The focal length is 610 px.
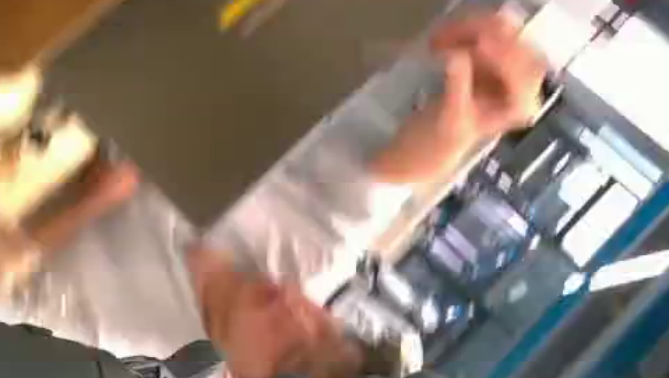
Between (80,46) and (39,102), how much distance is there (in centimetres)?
8.6

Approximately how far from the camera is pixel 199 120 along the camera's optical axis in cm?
48.1

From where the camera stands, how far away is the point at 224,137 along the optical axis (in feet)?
1.54

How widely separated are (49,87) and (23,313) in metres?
0.23

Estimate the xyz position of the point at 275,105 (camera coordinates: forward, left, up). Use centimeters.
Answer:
(47.6, 4.7, 6.5)

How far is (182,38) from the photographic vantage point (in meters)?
0.52

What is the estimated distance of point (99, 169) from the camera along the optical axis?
76.4cm

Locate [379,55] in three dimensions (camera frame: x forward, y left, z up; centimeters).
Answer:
(48.3, -3.4, 10.4)

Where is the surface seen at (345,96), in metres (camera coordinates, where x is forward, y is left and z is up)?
(0.470, -0.007, 0.070)

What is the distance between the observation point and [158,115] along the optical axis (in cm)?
48.9

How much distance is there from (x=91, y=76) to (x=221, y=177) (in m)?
0.17

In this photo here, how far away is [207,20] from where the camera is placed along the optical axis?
0.53 metres

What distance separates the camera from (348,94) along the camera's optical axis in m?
0.47

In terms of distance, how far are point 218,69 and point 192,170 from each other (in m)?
0.10

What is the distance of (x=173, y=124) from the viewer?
483mm

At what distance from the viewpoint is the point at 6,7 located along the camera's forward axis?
0.34 meters
